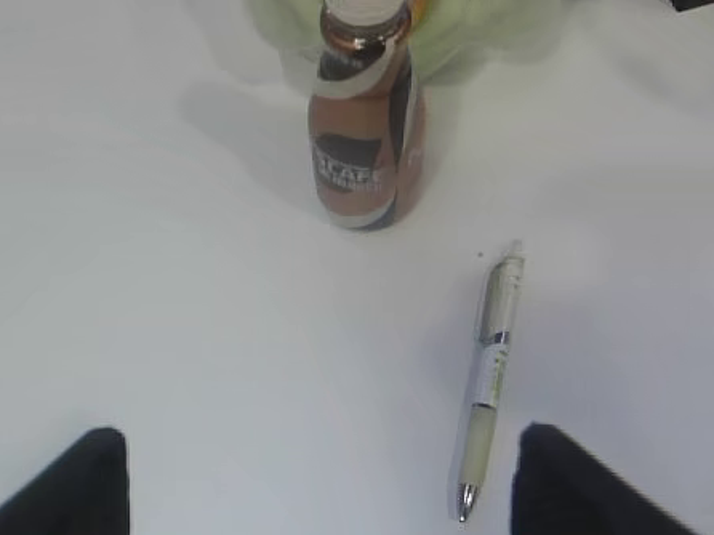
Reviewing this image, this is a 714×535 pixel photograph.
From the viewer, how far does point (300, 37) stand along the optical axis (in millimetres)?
460

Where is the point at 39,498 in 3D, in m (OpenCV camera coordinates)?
(-0.038, 0.028, 0.092)

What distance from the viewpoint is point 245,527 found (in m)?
0.366

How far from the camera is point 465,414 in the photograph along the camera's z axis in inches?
15.27

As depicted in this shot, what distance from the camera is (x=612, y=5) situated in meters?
0.500

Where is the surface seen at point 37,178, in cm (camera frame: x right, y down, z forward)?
(-18.8, -5.2, 45.3)

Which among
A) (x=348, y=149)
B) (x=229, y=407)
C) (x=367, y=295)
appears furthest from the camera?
(x=367, y=295)

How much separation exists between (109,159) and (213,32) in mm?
109

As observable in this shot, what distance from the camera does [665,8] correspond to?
1.631ft

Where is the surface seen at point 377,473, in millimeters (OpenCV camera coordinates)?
(9, 98, 376)

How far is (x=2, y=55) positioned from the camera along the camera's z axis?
49.5cm

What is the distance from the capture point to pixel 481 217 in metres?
0.437

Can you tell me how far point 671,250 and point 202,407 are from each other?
10.09 inches

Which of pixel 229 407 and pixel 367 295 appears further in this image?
pixel 367 295

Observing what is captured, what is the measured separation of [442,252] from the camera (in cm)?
42.7

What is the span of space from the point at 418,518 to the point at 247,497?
0.081 metres

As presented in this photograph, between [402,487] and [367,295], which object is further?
[367,295]

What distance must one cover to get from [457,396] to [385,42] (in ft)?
0.574

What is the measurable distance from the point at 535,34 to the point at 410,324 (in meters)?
0.206

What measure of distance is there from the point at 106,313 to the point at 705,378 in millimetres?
304

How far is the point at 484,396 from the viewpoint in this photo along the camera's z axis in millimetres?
383

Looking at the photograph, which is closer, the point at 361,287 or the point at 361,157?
the point at 361,157

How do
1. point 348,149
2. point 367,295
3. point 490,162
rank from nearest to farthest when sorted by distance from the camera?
1. point 348,149
2. point 367,295
3. point 490,162
